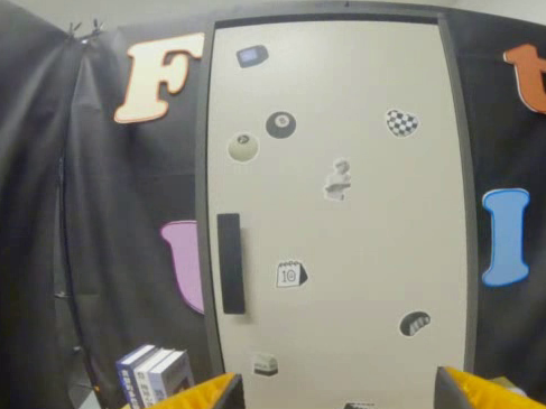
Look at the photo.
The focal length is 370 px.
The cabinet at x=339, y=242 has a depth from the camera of 491 mm.
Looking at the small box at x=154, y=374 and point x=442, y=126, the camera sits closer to point x=442, y=126.
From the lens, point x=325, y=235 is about 494 mm away.
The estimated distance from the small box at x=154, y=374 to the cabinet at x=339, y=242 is 537 mm.
